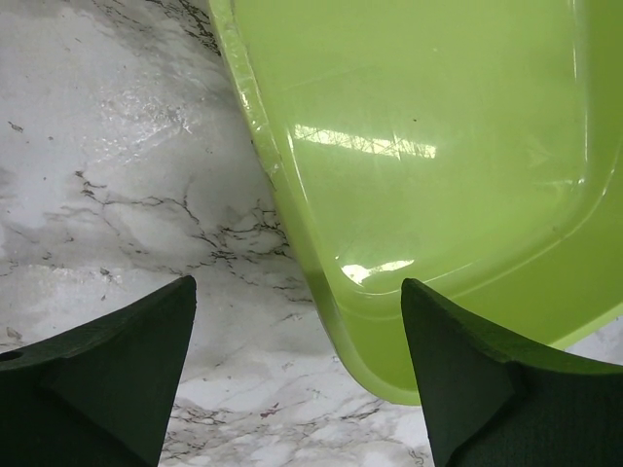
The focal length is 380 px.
Question: Would you say pixel x=102, y=138 sits under 0.11m away from the camera?
1: Yes
2: No
Answer: 2

Question: Would you say pixel x=2, y=332 sits under 0.082m away from the camera?
1: No
2: Yes
Answer: 1

Question: Would you say pixel x=352, y=310 sits under 0.17m away from the camera?
1: No
2: Yes
Answer: 1

Question: Would you say pixel x=307, y=440 sits under 0.5m away from the camera?
1: No
2: Yes
Answer: 2

Question: Would you say pixel x=151, y=91 sits under 0.1m away from the camera?
1: No
2: Yes
Answer: 1

Question: Would you say pixel x=440, y=34 sits under 0.1m away from the camera?
1: No
2: Yes
Answer: 1

Question: At what distance from the camera does pixel x=368, y=370 appear?
1: 0.36m
2: 0.18m
Answer: 2

